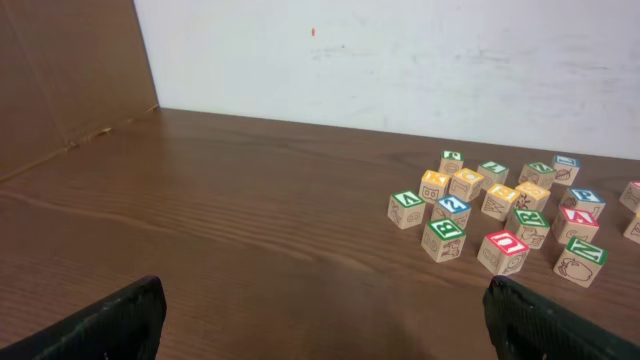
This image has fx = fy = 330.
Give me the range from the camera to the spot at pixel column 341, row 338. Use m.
It's about 0.258 m away.

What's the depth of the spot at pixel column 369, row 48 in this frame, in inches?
Estimated at 21.6 in.

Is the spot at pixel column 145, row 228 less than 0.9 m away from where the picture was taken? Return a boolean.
true

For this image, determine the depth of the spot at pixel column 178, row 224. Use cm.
The camera is 37.2 cm from the spot at pixel column 178, row 224.

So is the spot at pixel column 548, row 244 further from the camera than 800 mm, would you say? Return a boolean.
false

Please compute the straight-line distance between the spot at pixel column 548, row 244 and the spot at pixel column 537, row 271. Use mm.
Best guess: 53 mm.

